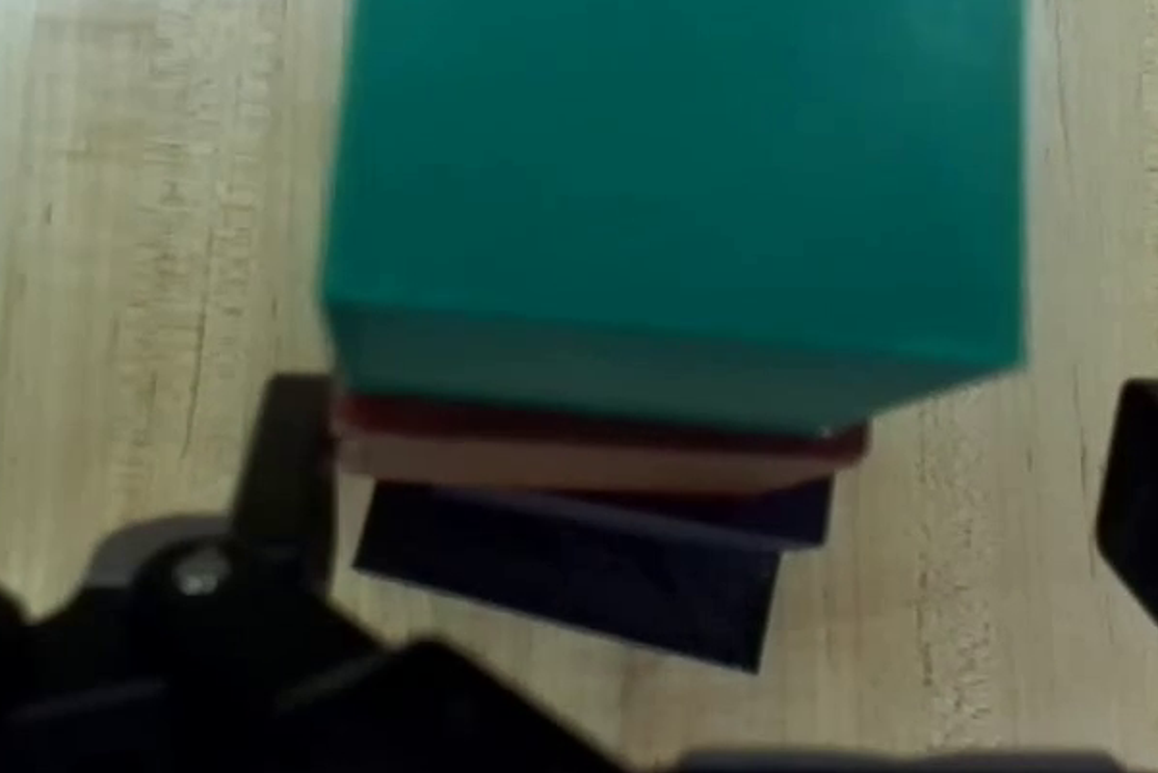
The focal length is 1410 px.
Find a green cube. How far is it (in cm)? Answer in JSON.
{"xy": [679, 24], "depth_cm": 9.2}
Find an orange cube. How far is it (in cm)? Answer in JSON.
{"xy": [579, 461], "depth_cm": 14.4}
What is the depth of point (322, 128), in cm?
31.2
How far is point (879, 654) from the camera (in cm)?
29.4
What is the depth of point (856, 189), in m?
0.091
